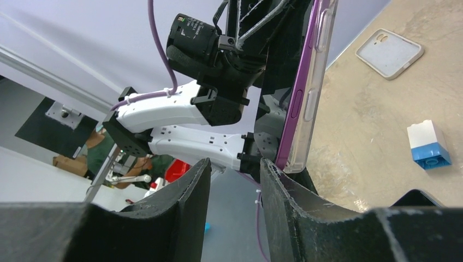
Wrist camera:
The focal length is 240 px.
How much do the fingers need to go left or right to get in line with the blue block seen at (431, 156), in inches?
For the blue block seen at (431, 156): 10.2 inches right.

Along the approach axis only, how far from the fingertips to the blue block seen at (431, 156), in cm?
10.6 centimeters forward.

